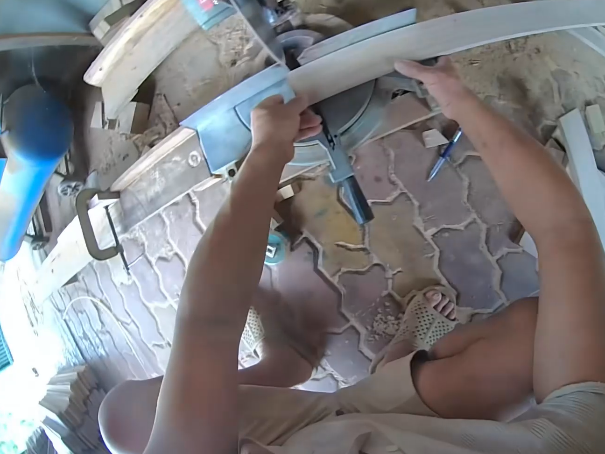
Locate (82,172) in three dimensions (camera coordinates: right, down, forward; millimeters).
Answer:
(-781, -174, 773)

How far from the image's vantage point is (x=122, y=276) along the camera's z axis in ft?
2.547

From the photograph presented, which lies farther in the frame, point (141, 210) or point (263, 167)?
point (141, 210)

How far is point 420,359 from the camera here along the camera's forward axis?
0.363 m

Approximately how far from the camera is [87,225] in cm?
53.8

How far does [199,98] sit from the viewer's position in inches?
25.20

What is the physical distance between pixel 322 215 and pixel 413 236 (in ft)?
0.628

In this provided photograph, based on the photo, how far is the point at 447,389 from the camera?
0.856ft

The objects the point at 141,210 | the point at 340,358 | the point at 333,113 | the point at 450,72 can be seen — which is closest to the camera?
the point at 450,72

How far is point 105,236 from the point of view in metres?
0.608

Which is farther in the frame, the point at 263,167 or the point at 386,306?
the point at 386,306

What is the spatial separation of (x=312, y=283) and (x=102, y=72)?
0.795 metres

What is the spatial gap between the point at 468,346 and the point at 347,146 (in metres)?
0.366

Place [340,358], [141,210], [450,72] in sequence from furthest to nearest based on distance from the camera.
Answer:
[340,358] → [141,210] → [450,72]

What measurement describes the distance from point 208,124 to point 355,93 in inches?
10.98

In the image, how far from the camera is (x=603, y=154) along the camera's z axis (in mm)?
390

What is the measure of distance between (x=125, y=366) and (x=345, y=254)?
3.367ft

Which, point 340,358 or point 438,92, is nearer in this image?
point 438,92

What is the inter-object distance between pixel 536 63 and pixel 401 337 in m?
0.698

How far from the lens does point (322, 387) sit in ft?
2.192

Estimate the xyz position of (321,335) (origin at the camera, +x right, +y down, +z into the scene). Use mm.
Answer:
(39, 252, 639)

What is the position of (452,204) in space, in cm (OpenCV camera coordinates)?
(30.0, -4.3, 52.3)

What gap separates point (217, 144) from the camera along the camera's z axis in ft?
1.677
